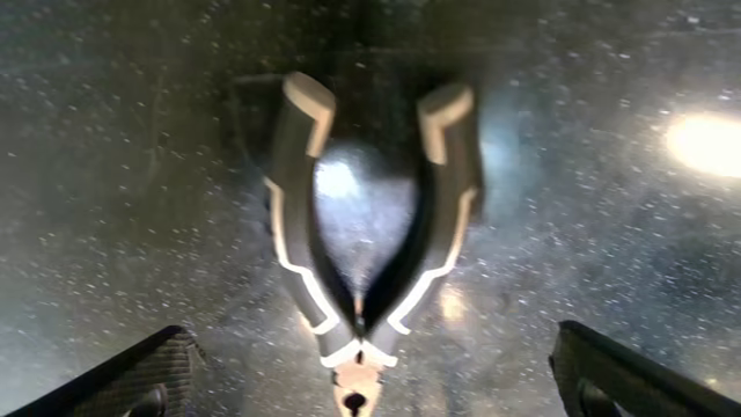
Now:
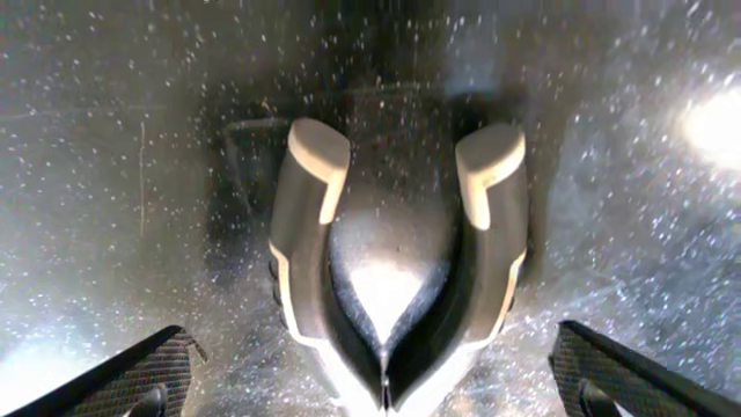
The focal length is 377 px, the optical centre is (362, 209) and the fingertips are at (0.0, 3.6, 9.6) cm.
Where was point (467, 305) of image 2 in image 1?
[427, 236]
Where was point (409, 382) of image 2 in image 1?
[380, 312]
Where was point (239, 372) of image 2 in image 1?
[229, 314]
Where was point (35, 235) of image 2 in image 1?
[53, 176]
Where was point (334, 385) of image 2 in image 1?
[316, 307]
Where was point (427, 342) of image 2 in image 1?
[396, 276]
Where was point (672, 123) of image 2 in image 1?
[587, 90]
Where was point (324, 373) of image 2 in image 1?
[307, 298]
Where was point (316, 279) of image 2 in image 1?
[305, 211]
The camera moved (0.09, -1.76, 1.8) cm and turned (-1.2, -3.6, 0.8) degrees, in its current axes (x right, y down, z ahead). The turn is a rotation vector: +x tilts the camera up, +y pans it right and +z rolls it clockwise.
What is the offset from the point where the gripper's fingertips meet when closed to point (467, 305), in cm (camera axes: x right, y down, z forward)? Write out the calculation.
In image 1: (427, 236)
Lens distortion: small
With the camera's turn undone = (427, 236) rotated by (1.2, 3.6, -0.8) degrees = (452, 227)
Shift in y = 227 - 305 = -78 px
Pixels from centre = 227 - 209 = 18 px
Depth = (focal length * move down - pixels from centre * move ahead) / shift = (377 * (-1.76) - 18 * 1.8) / (-78) = (-663.52 - 32.4) / (-78) = -695.92 / (-78) = 8.9 cm
Right of the camera = (x - centre x) * depth / focal length = (467 - 362) * 8.9 / 377 = 2.5 cm
Down from the camera = (y - centre y) * depth / focal length = (305 - 209) * 8.9 / 377 = 2.3 cm
From the fingertips = (right, down, depth) - fingertips = (2.5, 2.3, 8.9) - (0.0, 3.6, 9.6) = (2.5, -1.3, -0.7) cm
Between the fingers? maybe
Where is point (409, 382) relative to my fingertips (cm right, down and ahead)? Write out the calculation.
In image 1: (380, 312)
Lens distortion: small
With the camera's turn undone = (380, 312) rotated by (1.2, 3.6, -0.8) degrees = (405, 304)
Shift in y = 304 - 382 = -78 px
Pixels from centre = 304 - 209 = 95 px
Depth = (focal length * move down - pixels from centre * move ahead) / shift = (377 * (-1.76) - 95 * 1.8) / (-78) = (-663.52 - 171) / (-78) = -834.52 / (-78) = 10.7 cm
Right of the camera = (x - centre x) * depth / focal length = (409 - 362) * 10.7 / 377 = 1.3 cm
Down from the camera = (y - centre y) * depth / focal length = (382 - 209) * 10.7 / 377 = 4.9 cm
From the fingertips = (right, down, depth) - fingertips = (1.3, 4.9, 10.7) - (0.0, 3.6, 9.6) = (1.3, 1.3, 1.1) cm
Between the fingers? maybe
